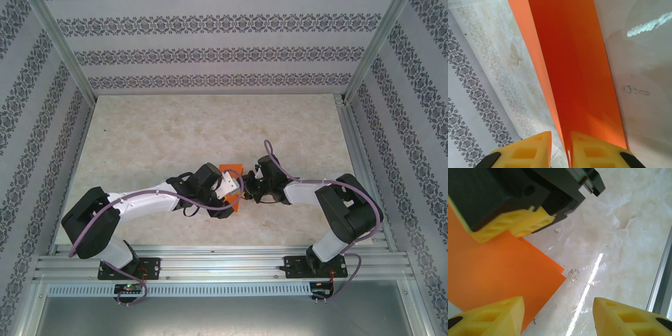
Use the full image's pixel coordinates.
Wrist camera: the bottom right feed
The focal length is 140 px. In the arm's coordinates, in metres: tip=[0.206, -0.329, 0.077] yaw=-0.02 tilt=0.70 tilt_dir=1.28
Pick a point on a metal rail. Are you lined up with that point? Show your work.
Metal rail: pixel (661, 273)
Where the gripper would land if lowered vertically: (546, 295)
Error right in the image: about 0.159 m
Error up in the image: about 0.028 m
Image right, in the arm's axes = (cos(yaw), sin(yaw)) = (cos(-0.02), sin(-0.02)) = (1.000, -0.020)
Image up, in the arm's axes = (-sin(yaw), cos(yaw)) = (0.020, 1.000)
Move = error right * image right + error up * image up = 0.159 * (1.000, -0.020) + 0.028 * (0.020, 1.000) = (0.160, 0.025) m
Target = tip + move = (0.206, -0.329) + (0.160, 0.025) = (0.366, -0.304) m
Length of the move = sqrt(0.160^2 + 0.025^2) = 0.162 m
Lined up (within 0.02 m)? 0.162 >= 0.02, so no
